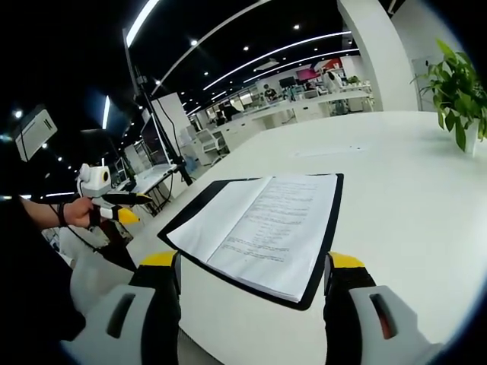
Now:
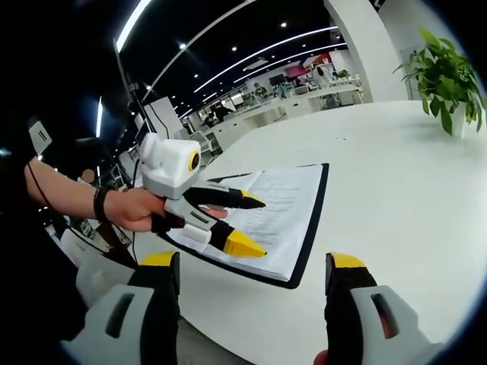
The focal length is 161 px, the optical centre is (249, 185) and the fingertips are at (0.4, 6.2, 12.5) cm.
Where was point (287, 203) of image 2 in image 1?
[299, 215]
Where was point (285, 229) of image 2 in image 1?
[298, 245]
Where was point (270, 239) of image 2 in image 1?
[281, 255]
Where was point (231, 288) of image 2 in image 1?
[237, 304]
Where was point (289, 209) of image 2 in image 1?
[302, 222]
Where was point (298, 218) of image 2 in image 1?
[311, 233]
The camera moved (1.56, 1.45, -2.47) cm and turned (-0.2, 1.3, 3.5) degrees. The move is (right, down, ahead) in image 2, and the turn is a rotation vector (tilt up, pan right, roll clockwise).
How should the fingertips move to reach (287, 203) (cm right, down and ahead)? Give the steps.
Match in image 1: (299, 215)
Lens distortion: too large to triangulate
Estimated depth ≈ 31.8 cm
Right of the camera = (x − centre x) × depth / focal length = (287 − 249) × 31.8 / 161 = 7.5 cm
Down from the camera = (y − centre y) × depth / focal length = (203 − 185) × 31.8 / 161 = 3.6 cm
From the fingertips = (right, down, depth) − fingertips = (7.5, 3.6, 31.8) − (0.4, 6.2, 12.5) = (7.1, -2.6, 19.3) cm
Between the fingers? no
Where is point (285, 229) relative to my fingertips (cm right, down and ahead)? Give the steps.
Match in image 1: (298, 245)
Lens distortion: too large to triangulate
Estimated depth ≈ 25.9 cm
Right of the camera ≈ 6.1 cm
Down from the camera ≈ 7.4 cm
From the fingertips = (right, down, depth) − fingertips = (6.1, 7.4, 25.9) − (0.4, 6.2, 12.5) = (5.7, 1.2, 13.4) cm
Between the fingers? no
